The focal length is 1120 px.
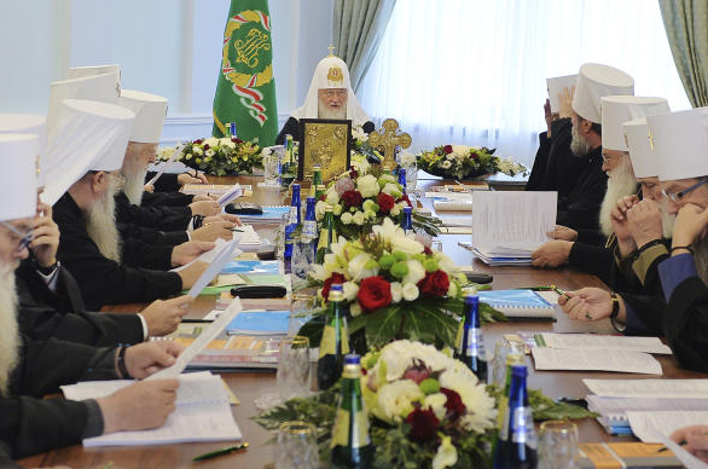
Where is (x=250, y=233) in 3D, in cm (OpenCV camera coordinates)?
(-43, 0, 477)

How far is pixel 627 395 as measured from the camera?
256 cm

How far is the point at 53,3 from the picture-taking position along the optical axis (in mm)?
7904

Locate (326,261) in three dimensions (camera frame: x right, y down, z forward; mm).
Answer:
(-60, 60, 2498)

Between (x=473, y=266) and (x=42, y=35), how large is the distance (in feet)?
14.9

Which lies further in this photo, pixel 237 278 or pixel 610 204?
pixel 610 204

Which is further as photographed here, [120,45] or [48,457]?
[120,45]

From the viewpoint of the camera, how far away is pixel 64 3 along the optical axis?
7912 mm

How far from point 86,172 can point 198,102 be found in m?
5.86

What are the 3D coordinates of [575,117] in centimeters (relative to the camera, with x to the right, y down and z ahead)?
(114, -60, 571)

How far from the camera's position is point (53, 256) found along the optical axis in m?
3.07

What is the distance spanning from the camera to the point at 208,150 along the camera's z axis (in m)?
7.17

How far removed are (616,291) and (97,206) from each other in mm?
1935

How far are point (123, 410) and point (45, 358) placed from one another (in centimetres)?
44

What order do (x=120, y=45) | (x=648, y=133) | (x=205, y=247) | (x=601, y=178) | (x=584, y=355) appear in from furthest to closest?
1. (x=120, y=45)
2. (x=601, y=178)
3. (x=205, y=247)
4. (x=648, y=133)
5. (x=584, y=355)

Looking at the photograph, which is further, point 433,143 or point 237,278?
point 433,143

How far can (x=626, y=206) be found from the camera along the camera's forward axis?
3908 mm

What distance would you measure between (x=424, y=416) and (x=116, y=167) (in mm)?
2318

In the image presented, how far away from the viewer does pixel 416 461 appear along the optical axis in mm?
1841

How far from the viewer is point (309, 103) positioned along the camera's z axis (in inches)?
315

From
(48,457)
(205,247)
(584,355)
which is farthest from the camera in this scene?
(205,247)

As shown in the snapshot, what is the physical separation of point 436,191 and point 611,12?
381 centimetres

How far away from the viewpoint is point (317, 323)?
2.52 meters
